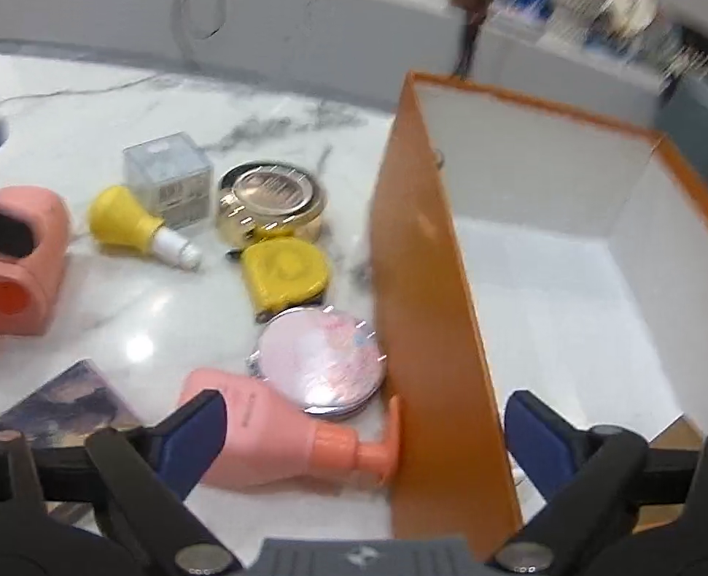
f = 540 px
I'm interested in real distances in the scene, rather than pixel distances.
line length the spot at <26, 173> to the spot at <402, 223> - 29.8 centimetres
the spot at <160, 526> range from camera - 6.4 centimetres
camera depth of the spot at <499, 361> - 33.1 centimetres
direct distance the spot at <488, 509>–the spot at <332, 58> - 136.9 centimetres
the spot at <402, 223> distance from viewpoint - 29.8 centimetres
